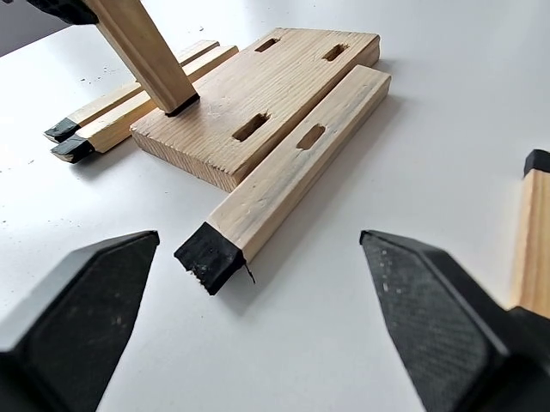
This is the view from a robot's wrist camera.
Query: I need the actual distance from the spot at column 204, row 115 to the spot at column 276, row 87, not the on-screen one. Roughly is fine. Answer in a sentence.
Result: Measured point to point, the spot at column 204, row 115 and the spot at column 276, row 87 are 7 cm apart.
Query: I need to know which of the spot at column 522, row 166 and the spot at column 204, row 115 is farther from the camera. Answer in a sentence.
Result: Of the spot at column 522, row 166 and the spot at column 204, row 115, the one farther from the camera is the spot at column 204, row 115.
Query: Checking: how far is the spot at column 100, row 287 from my camera right now? Roughly is fine. Answer in a sentence.
Result: Looking through the camera, the spot at column 100, row 287 is about 7 cm away.
Query: between the spot at column 276, row 87 and the spot at column 350, row 182 which is further from camera
Answer in a sentence.
Result: Ranking the spot at column 276, row 87 and the spot at column 350, row 182 by depth, the farther comes out as the spot at column 276, row 87.
Query: Say how far the spot at column 100, row 287 is from the spot at column 350, row 182. Roughly is fine. Answer in a sentence.
Result: The distance of the spot at column 100, row 287 from the spot at column 350, row 182 is about 16 cm.
Query: What's the depth of the spot at column 96, row 205 in this frame? Roughly is fine. Answer in a sentence.
Result: The estimated depth of the spot at column 96, row 205 from the camera is 21 cm.
